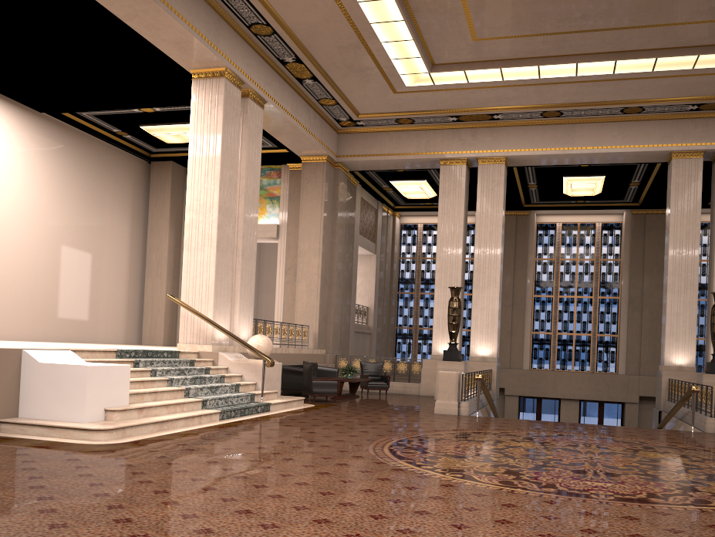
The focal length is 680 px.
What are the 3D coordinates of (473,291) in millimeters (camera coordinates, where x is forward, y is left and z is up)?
(17930, -3080, -604)

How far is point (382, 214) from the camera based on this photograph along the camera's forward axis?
80.6ft

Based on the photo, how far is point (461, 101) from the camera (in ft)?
56.0

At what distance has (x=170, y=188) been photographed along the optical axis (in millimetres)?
20179

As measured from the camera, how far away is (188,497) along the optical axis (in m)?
4.88

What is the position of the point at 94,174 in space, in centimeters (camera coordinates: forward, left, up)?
(1837, 691, 244)

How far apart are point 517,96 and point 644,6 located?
4.35 m

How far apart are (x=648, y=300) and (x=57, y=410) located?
20.1m

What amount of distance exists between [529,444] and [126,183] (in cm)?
1474

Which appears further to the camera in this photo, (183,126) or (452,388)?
(183,126)

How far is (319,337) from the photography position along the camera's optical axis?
1844 centimetres

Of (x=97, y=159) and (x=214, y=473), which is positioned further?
(x=97, y=159)

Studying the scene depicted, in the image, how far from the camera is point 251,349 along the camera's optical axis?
11830mm

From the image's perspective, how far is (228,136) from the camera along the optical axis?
13.5m

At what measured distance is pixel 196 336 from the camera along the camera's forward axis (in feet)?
42.4

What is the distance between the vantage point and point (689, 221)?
654 inches

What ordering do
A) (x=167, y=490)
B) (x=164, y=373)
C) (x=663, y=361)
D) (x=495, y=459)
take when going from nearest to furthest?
(x=167, y=490) < (x=495, y=459) < (x=164, y=373) < (x=663, y=361)

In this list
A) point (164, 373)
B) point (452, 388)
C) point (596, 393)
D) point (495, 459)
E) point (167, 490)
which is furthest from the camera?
point (596, 393)

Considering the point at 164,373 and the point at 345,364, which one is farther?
the point at 345,364

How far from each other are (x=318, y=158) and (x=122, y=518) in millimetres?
15381

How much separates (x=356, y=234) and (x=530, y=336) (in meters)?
7.42

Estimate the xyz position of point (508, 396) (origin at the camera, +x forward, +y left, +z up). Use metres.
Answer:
(23.52, -5.33, -4.51)

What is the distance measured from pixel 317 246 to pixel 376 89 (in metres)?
4.41
